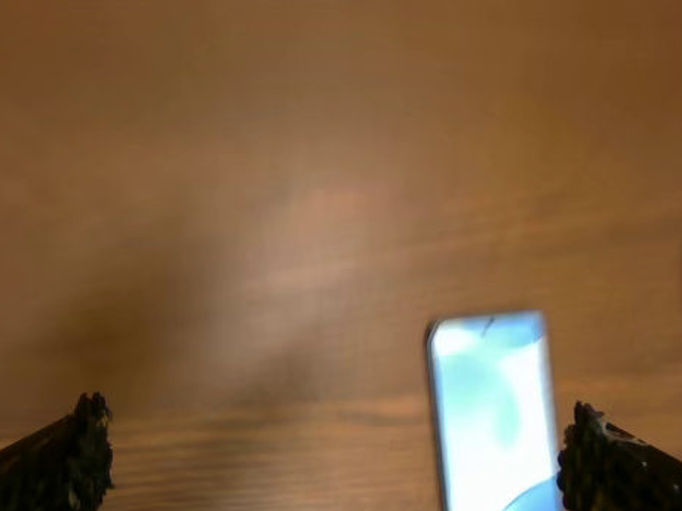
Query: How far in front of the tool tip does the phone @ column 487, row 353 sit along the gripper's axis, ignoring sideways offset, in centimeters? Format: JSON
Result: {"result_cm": 16.9}
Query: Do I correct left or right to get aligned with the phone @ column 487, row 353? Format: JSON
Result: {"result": "right"}
